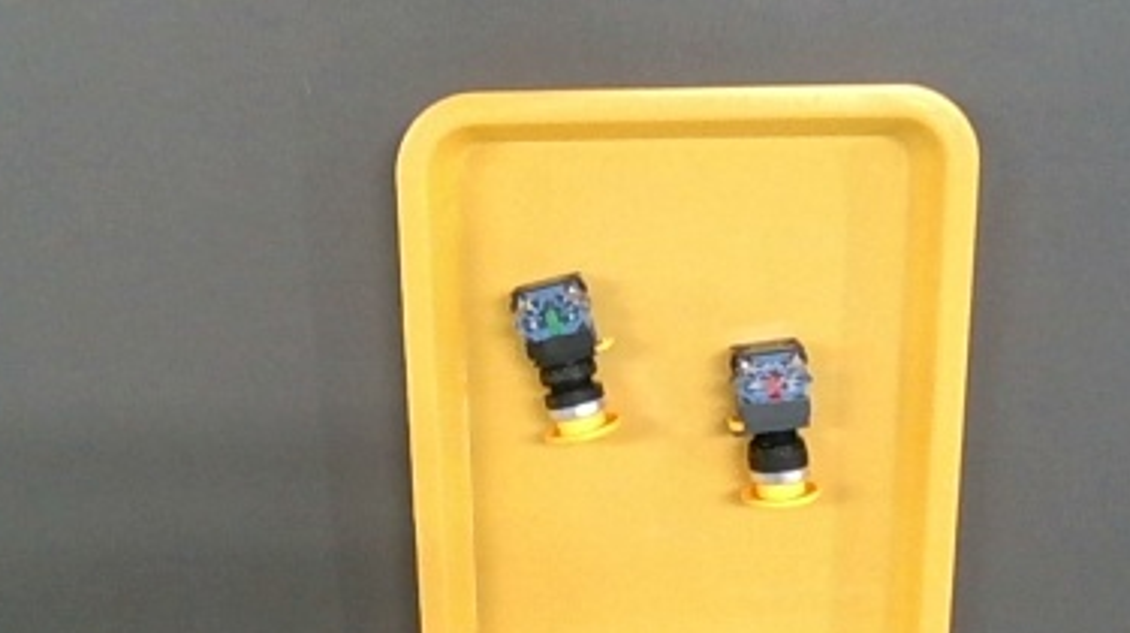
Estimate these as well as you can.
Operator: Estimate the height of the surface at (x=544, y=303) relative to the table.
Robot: Its height is 3.3 centimeters.
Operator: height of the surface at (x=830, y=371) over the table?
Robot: It's 0.0 centimeters up.
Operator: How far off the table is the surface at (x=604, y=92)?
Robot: Its height is 2.8 centimeters.
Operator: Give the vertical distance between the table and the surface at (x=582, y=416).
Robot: It's 3.3 centimeters up.
